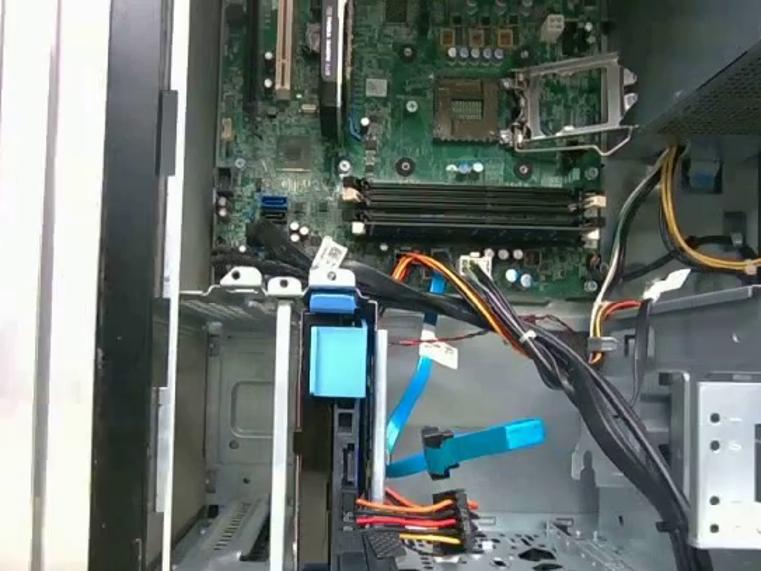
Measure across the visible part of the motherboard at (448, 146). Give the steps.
Actual size ≈ 23.0 cm
Opposite edges: (218, 139), (594, 151)
Apparent size = sqrt((594 - 218)^2 + (151 - 139)^2) = 376 px
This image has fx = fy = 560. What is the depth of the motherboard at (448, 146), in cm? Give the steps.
Depth = focal length * actual size / apparent size = 560 * 23.0 / 376 = 34.3 cm
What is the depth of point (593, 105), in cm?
33.4
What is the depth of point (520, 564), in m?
0.291
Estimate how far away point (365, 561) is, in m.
0.147
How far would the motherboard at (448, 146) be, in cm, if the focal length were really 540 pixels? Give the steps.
Depth = focal length * actual size / apparent size = 540 * 23.0 / 376 = 33.0 cm
